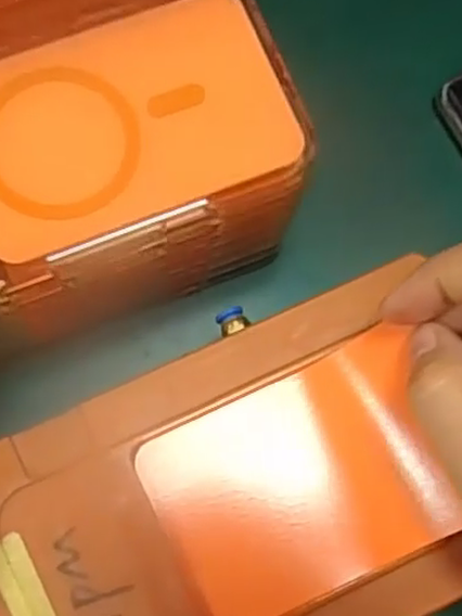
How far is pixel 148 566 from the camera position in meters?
0.23

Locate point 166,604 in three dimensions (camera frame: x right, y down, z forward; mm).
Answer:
(-21, 95, 226)

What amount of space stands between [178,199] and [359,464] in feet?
0.36

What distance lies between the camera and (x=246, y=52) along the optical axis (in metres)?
0.27

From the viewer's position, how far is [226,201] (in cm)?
26.4

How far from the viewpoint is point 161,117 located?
0.27 m

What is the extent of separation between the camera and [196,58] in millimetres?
273

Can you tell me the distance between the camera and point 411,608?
239 millimetres

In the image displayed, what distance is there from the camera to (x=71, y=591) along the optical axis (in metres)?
0.23

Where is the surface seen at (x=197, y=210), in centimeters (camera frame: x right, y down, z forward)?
(-1.1, -3.2, 26.1)

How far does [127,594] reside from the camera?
0.23 m

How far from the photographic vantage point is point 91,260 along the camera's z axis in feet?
0.84

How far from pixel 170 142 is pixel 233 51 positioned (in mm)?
40

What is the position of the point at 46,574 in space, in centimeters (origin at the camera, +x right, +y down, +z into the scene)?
(-5.9, 8.5, 22.7)
